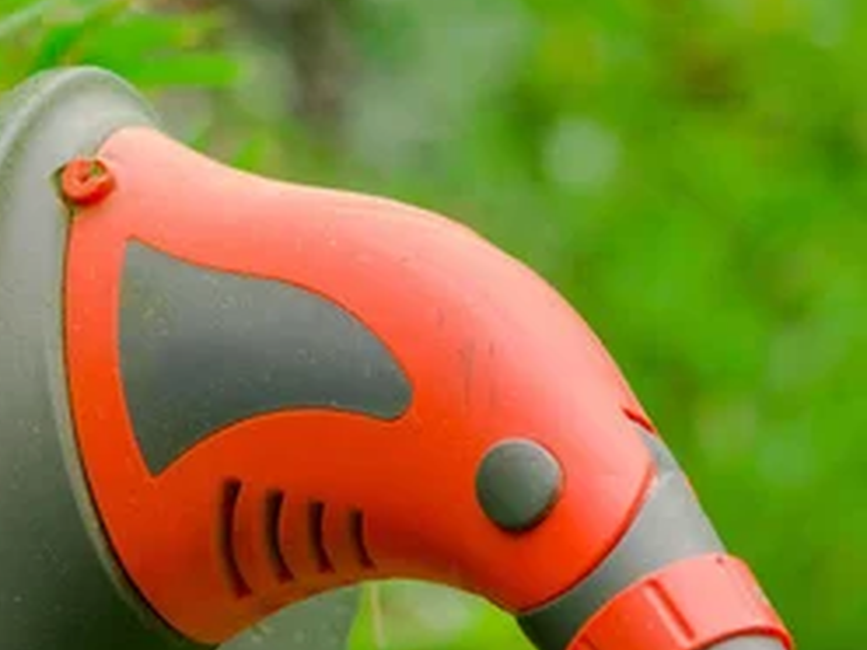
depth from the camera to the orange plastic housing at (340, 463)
97.3 centimeters, roughly.
